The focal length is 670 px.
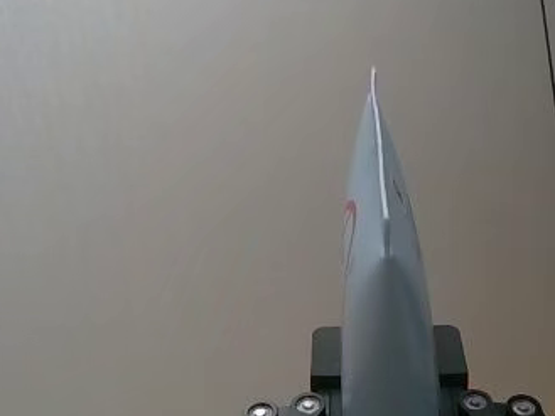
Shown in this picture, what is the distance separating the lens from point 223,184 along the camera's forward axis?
0.456 metres

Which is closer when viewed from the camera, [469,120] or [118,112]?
[118,112]

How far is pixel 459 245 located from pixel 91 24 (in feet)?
1.106

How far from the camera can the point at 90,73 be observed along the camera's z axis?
0.416 metres

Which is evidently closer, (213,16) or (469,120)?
(213,16)

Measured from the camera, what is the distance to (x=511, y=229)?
59.7cm

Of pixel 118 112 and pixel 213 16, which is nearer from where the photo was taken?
pixel 118 112

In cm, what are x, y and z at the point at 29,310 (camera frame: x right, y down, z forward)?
(-13.9, 5.9, 39.6)

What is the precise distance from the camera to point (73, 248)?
1.341ft

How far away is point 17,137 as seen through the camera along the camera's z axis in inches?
15.58

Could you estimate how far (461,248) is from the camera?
1.853 ft

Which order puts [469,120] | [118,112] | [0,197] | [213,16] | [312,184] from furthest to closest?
[469,120], [312,184], [213,16], [118,112], [0,197]

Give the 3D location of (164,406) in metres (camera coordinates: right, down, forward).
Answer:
(-0.071, 0.127, 0.432)

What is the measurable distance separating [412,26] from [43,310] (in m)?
0.352

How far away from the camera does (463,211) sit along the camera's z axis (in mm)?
566

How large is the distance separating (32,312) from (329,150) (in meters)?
0.230

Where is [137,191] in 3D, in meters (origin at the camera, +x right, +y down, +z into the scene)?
(-0.085, -0.010, 0.428)

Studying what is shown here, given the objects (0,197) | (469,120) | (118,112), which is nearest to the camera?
(0,197)

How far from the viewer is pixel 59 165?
15.99 inches

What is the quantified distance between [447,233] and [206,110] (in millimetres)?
235

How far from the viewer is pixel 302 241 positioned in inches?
19.13

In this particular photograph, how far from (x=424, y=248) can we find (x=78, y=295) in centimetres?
27.5

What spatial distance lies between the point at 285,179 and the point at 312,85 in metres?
0.074
